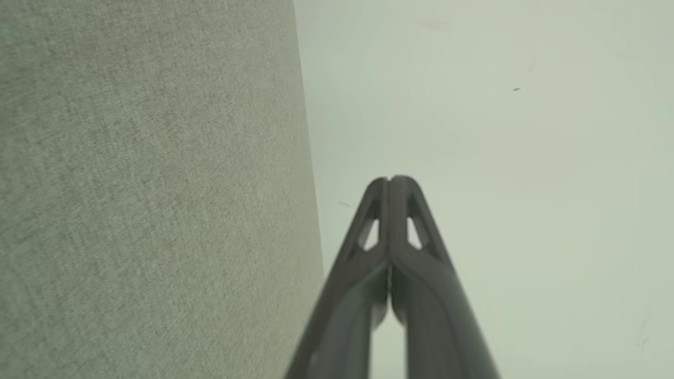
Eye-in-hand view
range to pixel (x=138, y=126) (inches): 8.9
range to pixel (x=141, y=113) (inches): 9.0
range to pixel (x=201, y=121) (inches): 11.4
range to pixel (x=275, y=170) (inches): 16.9
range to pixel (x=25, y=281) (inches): 6.6
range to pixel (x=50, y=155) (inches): 7.0
